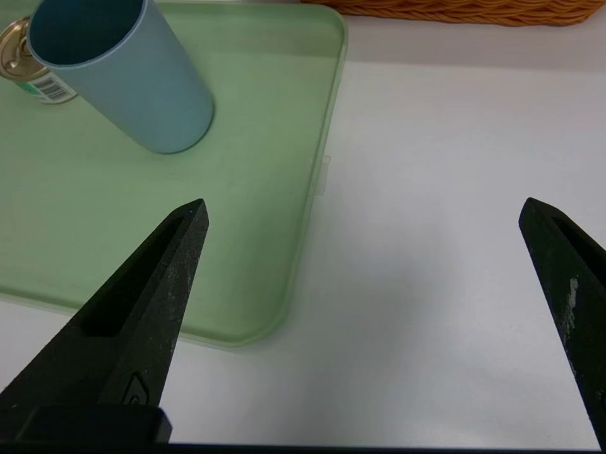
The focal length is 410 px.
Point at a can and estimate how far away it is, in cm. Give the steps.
Pixel: (24, 69)
Opposite edges: (3, 30), (49, 103)
Span in pixels = sqrt((49 - 3)^2 + (103 - 30)^2) = 86 px
Actual span: about 6.7 cm
Distance = focal length * actual span / span in pixels = 410 * 6.7 / 86 = 31.9 cm
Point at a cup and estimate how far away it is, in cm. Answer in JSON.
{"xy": [122, 76], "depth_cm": 22.6}
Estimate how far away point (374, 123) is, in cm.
29.6
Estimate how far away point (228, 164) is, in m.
0.301
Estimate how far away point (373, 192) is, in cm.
27.9
